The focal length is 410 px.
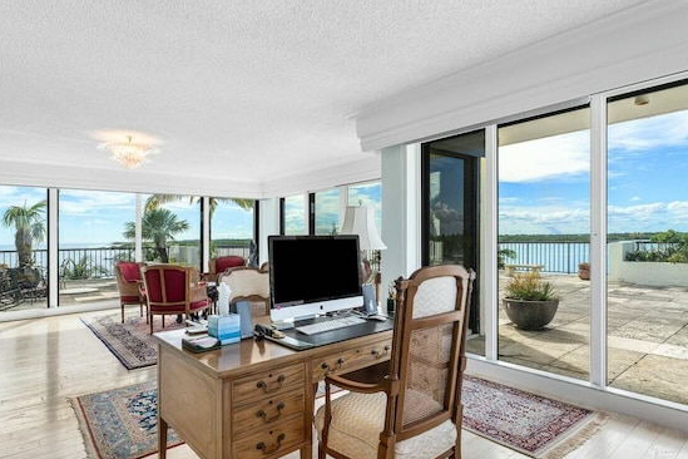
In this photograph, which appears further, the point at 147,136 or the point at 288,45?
the point at 147,136

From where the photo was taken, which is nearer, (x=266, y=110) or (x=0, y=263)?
(x=266, y=110)

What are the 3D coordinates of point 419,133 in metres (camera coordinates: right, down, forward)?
(0.71, -0.90, 3.83)

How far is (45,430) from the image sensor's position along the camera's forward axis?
261 centimetres

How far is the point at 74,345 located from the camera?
4671 mm

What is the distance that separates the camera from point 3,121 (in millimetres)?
4406

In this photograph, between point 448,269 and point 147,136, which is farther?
point 147,136

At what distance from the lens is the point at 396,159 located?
13.8ft

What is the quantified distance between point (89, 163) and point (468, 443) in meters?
6.82

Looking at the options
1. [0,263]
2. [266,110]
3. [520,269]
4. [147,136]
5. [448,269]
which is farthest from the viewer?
[0,263]

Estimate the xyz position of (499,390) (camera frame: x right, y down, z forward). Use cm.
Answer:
(121, 125, 313)

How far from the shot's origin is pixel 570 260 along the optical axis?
3.14 metres

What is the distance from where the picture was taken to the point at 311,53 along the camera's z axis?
2.96 meters

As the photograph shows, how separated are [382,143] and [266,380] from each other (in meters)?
3.03

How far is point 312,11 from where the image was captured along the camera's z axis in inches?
95.0

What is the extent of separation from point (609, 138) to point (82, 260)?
780 centimetres

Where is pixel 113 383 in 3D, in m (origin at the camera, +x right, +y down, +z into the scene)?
(-1.96, 1.31, 3.46)

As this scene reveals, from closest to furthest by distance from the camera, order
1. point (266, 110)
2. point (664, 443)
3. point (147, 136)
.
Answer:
point (664, 443), point (266, 110), point (147, 136)

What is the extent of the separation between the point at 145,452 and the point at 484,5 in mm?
3231

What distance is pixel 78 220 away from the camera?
23.1 feet

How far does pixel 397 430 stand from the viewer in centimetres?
153

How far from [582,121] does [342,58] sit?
1872mm

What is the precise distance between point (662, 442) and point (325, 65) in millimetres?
3313
